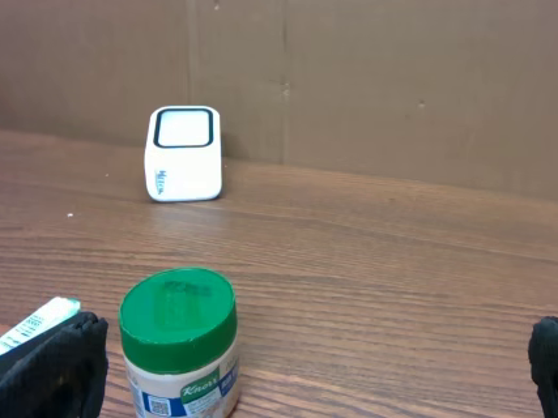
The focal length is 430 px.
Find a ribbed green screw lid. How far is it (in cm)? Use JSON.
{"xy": [179, 305], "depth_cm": 24.7}
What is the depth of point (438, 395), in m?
0.299
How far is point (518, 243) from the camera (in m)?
0.492
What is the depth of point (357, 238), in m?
0.482
